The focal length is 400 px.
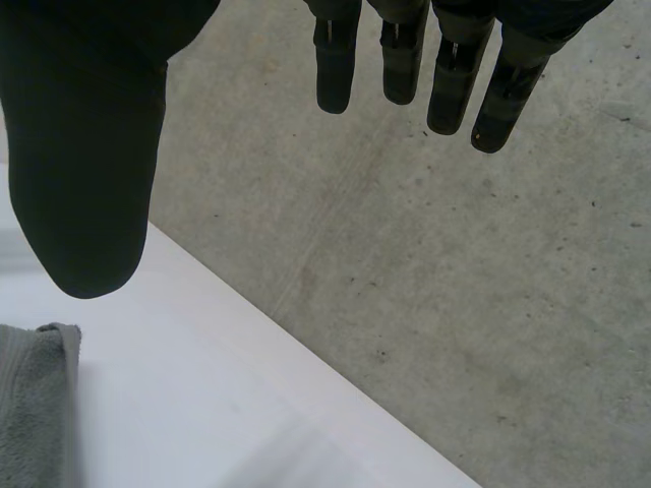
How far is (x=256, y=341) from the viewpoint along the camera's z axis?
68.0 cm

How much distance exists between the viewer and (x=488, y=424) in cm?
61.4

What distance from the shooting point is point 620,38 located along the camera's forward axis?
55.1 centimetres

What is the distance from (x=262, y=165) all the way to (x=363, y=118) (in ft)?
0.69

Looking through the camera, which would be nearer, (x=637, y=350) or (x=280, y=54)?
(x=637, y=350)

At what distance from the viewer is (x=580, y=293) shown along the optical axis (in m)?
0.57

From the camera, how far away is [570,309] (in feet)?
1.88

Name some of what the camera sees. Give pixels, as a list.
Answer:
- towel [36, 408]

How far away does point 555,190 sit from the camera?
58.1 centimetres

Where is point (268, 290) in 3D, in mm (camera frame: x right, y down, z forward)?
(-103, 95, 766)

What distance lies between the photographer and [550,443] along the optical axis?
1.904 ft

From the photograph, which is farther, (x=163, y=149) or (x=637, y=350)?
(x=163, y=149)

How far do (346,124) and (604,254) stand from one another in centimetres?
44.5

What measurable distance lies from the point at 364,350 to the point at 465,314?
17.9 centimetres

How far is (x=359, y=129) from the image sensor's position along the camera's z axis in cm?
69.8

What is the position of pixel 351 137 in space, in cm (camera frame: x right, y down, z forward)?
(5.2, -18.1, 70.3)

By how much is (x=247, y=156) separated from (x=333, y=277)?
0.29m

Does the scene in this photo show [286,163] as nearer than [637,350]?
No
